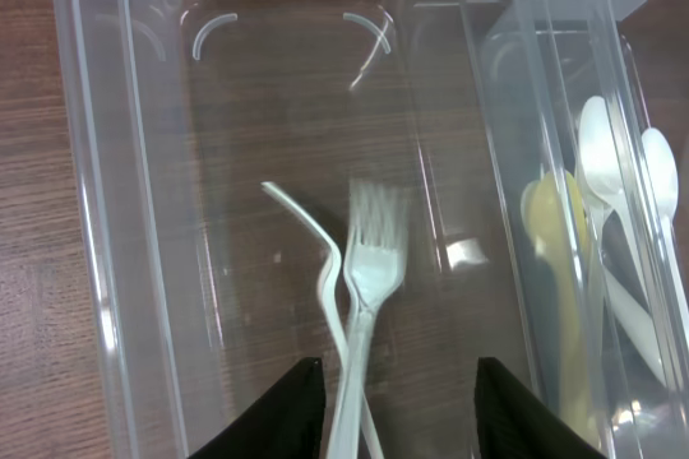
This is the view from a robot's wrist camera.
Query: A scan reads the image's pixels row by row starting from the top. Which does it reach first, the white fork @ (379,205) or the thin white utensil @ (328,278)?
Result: The white fork.
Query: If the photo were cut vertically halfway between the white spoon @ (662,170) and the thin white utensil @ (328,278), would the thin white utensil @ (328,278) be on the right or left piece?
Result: Left.
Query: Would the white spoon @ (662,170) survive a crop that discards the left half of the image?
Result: Yes.
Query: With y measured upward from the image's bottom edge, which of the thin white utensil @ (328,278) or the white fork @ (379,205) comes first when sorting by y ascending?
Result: The thin white utensil.
